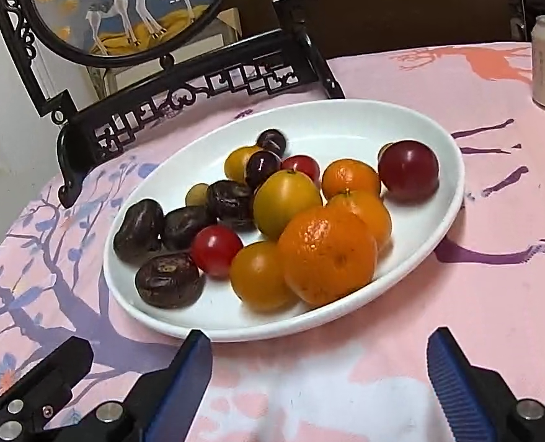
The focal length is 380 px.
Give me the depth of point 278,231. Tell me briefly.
190mm.
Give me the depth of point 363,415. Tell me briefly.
148mm.
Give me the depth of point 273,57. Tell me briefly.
465mm.
